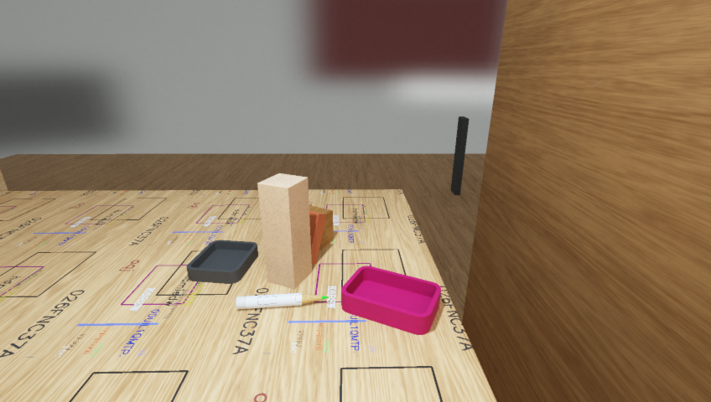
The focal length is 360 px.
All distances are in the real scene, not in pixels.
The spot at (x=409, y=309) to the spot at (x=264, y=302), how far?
roughly 8.6 in
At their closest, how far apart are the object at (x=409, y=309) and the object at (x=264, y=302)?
roughly 0.8 in
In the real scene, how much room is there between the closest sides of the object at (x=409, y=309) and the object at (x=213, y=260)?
roughly 7.4 in
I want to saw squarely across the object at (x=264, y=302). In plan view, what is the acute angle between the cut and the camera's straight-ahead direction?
roughly 6 degrees
